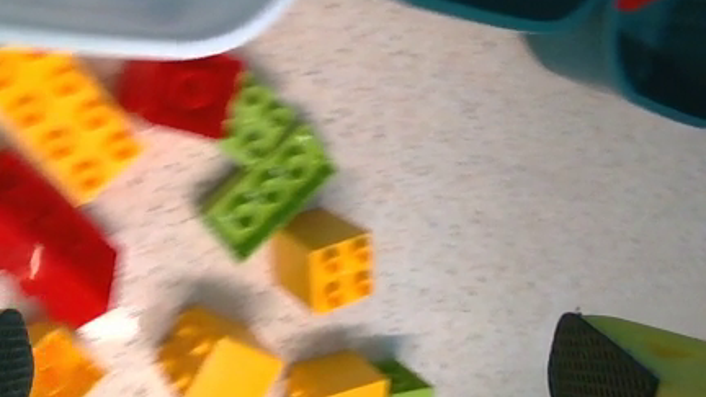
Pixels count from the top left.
Q: Turning the picture 90 degrees clockwise into portrait, which half would hold the red lego at pixel (x=13, y=218), the top or bottom?
a. bottom
b. top
A: b.
Q: If the photo is revealed on screen with a downward wipe, which of the orange-yellow brick at pixel (x=40, y=95) or the small green brick at pixel (x=254, y=203) shows up first?
a. the small green brick
b. the orange-yellow brick
A: b.
Q: Scanning the photo from top to bottom, do you reach the orange-yellow brick at pixel (x=40, y=95) after the red lego at pixel (x=13, y=218)?
a. yes
b. no
A: b.
Q: Would a hand coming straight in from the right edge of the frame pass the orange-yellow brick at pixel (x=40, y=95)'s horizontal position before reaching the small green brick at pixel (x=254, y=203)'s?
a. no
b. yes
A: a.
Q: Would pulling the red lego at pixel (x=13, y=218) to the left bring it closer to the centre of the photo?
a. no
b. yes
A: a.
Q: Which half of the frame is the worse place to drop a tool that must not touch the orange-yellow brick at pixel (x=40, y=95), left or right?
a. right
b. left
A: b.
